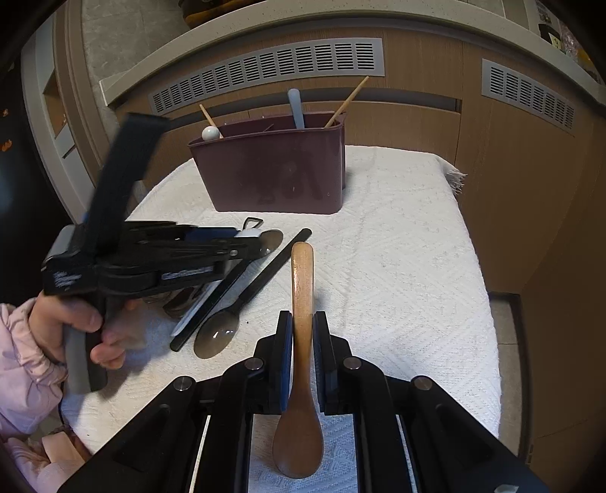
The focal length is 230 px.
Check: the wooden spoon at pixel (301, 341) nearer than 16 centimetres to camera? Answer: Yes
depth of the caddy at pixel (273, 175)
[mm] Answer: 247
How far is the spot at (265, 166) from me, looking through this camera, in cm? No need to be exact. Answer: 24
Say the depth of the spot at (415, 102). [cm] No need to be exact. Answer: 33
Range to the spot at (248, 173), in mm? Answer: 252
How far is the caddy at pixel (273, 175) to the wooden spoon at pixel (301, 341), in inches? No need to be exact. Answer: 8
